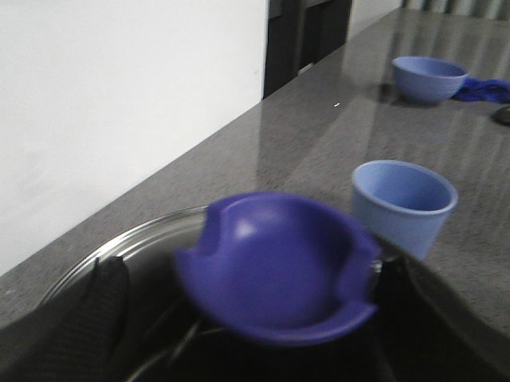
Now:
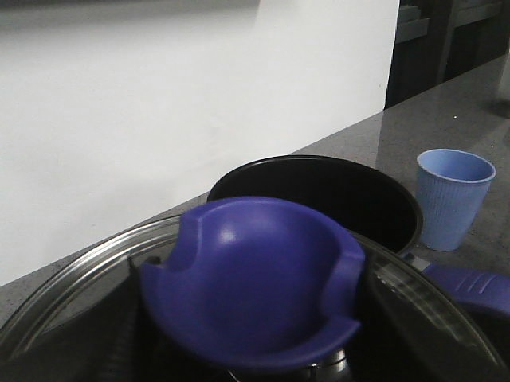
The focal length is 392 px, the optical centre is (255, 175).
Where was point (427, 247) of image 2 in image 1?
hidden
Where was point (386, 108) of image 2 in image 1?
[264, 99]
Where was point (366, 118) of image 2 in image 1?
[245, 113]
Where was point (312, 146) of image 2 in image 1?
[188, 156]
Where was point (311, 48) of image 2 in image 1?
[174, 22]
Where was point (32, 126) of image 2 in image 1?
out of view
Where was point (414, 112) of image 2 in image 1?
[295, 102]
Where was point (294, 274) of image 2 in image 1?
moved
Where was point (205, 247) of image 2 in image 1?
moved
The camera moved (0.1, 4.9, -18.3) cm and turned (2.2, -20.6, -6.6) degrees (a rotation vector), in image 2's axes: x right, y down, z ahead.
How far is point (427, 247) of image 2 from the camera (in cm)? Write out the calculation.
Same point in image 1: hidden, so can't triangulate
Estimated depth: about 49.4 cm
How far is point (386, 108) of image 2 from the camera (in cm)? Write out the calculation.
Same point in image 1: (264, 99)
Lens distortion: small
Corrected for the turn = (264, 99) rotated by (-2.2, 20.6, 6.6) degrees = (421, 119)
Shift in x = 421 - 386 = 35 px
Pixels from centre = 421 - 255 = 166 px
Depth = (focal length * move right - pixels from centre * move ahead) / shift = (392 * 0.1 - 166 * (-18.3)) / 35 = (39.2 - (-3037.8)) / 35 = 3077 / 35 = 87.9 cm
